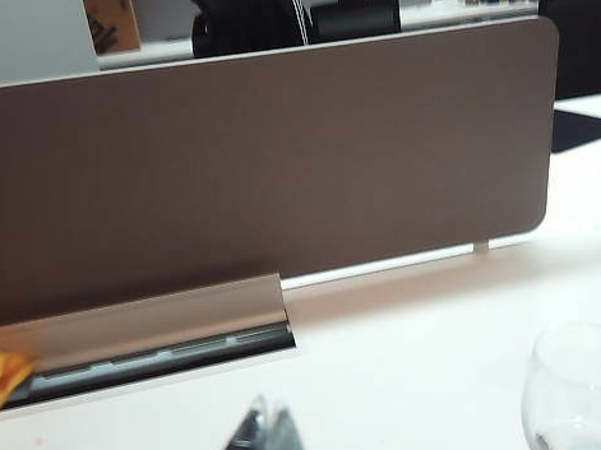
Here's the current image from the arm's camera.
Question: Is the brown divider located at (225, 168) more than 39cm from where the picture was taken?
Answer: Yes

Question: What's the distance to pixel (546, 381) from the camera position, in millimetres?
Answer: 351mm.

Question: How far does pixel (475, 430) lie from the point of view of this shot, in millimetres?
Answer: Looks like 572mm.

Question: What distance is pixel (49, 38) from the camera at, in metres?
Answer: Depth: 2.132m.

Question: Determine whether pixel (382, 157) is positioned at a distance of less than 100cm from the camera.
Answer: Yes

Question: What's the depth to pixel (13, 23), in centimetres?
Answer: Pixel (13, 23) sits about 201.2cm away.

